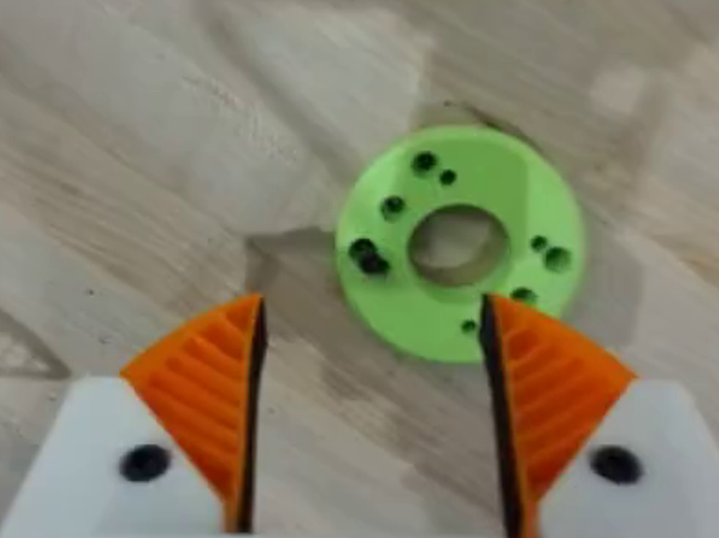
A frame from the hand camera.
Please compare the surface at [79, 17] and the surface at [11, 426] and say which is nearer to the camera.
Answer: The surface at [79, 17].
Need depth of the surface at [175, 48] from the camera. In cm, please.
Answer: 24.1 centimeters.
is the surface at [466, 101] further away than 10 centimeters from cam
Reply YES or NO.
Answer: YES.
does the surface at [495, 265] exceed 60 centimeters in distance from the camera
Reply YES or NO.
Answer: NO.
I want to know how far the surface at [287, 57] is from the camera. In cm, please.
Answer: 24.0 centimeters.
